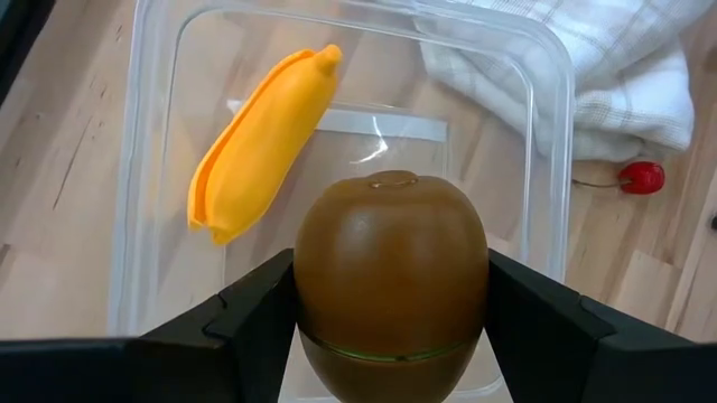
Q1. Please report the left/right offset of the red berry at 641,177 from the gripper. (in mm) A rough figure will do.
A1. 168mm right, roughly.

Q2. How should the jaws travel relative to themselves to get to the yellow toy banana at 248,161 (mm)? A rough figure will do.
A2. 59mm left, 20mm up and 56mm forward to reach the yellow toy banana at 248,161.

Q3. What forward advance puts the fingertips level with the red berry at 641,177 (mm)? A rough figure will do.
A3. The red berry at 641,177: 124mm.

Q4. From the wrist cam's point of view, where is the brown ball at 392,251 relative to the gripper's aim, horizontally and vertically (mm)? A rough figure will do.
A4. 3mm left and 19mm up in the gripper's frame.

